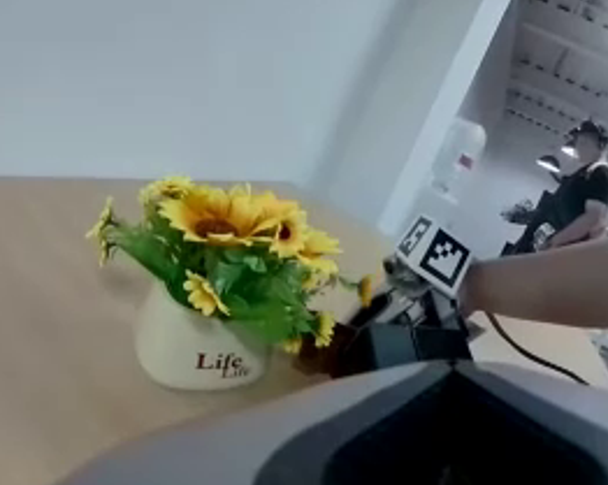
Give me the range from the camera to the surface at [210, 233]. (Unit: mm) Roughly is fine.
271 millimeters

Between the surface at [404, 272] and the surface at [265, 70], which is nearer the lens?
the surface at [404, 272]

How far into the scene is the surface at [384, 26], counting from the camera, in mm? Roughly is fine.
1008 millimeters

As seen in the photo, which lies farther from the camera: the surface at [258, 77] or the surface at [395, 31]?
the surface at [395, 31]

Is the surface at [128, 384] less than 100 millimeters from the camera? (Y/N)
N

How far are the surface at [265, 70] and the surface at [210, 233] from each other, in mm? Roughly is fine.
612 millimeters

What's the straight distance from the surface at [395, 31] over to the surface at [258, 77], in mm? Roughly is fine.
639 millimeters

